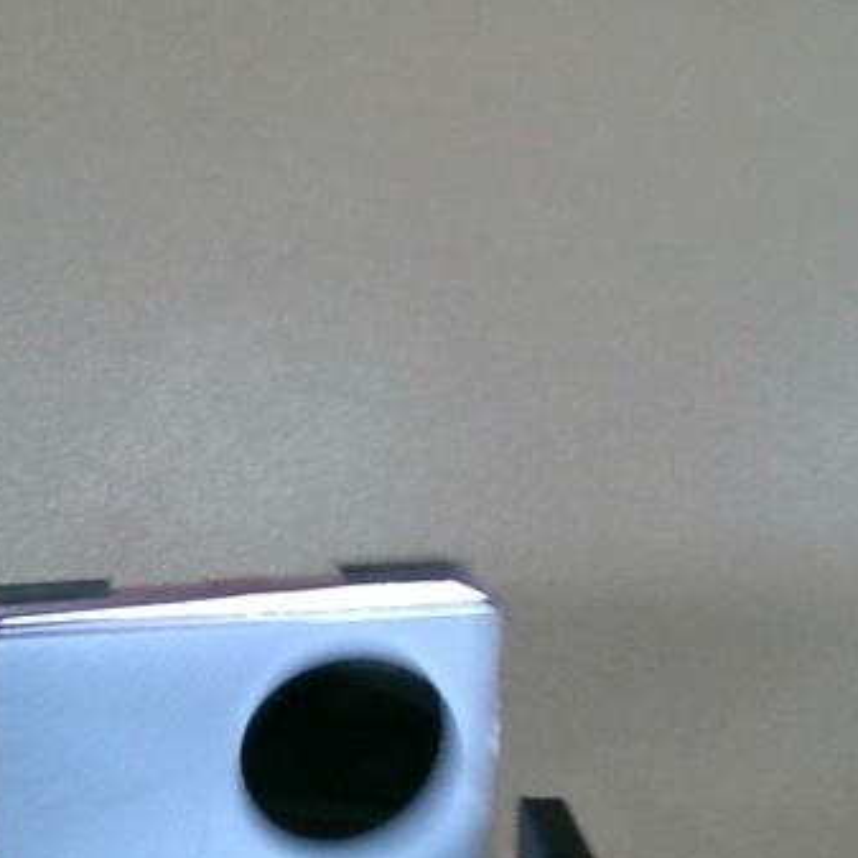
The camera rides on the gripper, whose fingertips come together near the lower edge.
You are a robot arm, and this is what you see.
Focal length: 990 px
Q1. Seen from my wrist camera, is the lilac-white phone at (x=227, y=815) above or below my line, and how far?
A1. 16 mm up

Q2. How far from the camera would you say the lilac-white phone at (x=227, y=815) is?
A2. approx. 133 mm

